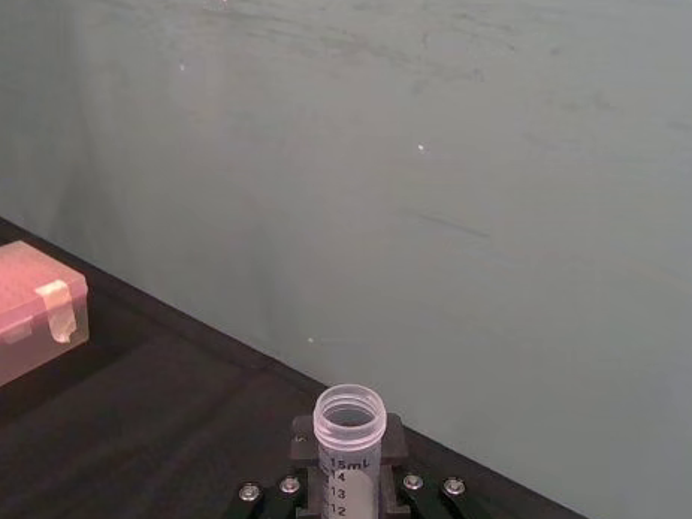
- Is the point at column 616, row 112 in excess of 240 mm from the lens? Return a boolean.
= True
- Is the point at column 428, row 93 in excess of 1000 mm from the lens? Return a boolean.
= False
- Is the point at column 68, row 489 in excess of 200 mm from the lens? Return a boolean.
= True
- Is the point at column 380, row 368 in excess of 1700 mm from the lens? Return a boolean.
= False
- Is the point at column 498, row 406 in excess of 1000 mm from the lens? Return a boolean.
= False
- Is the point at column 577, row 483 in excess of 2000 mm from the lens? Return a boolean.
= False
- how far away is the point at column 84, row 180 from the camera in this shot
Give it in millimetres. Just the number.
= 1065
